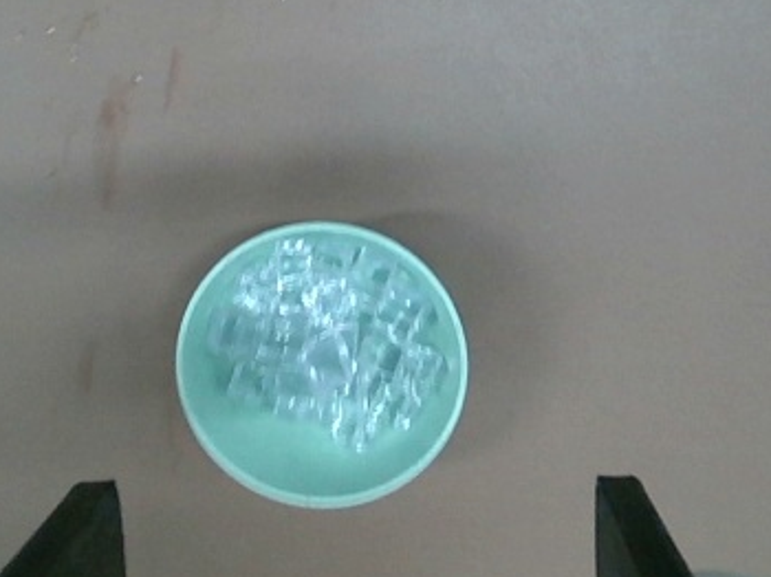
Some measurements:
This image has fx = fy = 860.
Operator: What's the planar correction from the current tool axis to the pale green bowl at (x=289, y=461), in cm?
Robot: Left by 4.9 centimetres, down by 10.6 centimetres
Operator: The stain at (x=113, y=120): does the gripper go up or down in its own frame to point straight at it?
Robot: Up
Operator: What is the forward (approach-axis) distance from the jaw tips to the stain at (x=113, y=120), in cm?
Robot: 27.9 centimetres
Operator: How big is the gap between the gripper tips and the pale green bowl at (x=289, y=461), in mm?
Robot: 276 millimetres
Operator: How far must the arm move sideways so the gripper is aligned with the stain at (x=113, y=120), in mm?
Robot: Left by 140 millimetres
